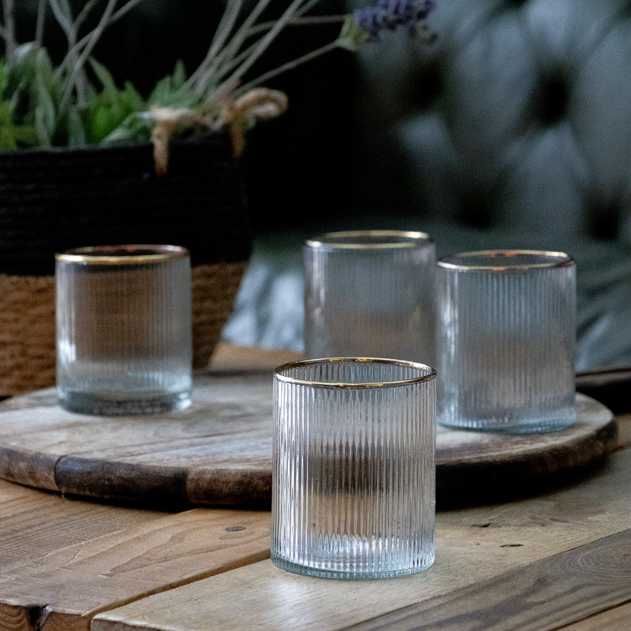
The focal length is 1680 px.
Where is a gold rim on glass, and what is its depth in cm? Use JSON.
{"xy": [354, 359], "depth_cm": 86.9}
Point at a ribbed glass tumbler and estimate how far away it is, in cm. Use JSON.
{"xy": [354, 467], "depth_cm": 80.9}
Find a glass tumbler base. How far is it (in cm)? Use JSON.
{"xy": [345, 573], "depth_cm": 81.1}
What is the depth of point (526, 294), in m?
1.025
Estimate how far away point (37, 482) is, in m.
0.975
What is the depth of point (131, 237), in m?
1.288
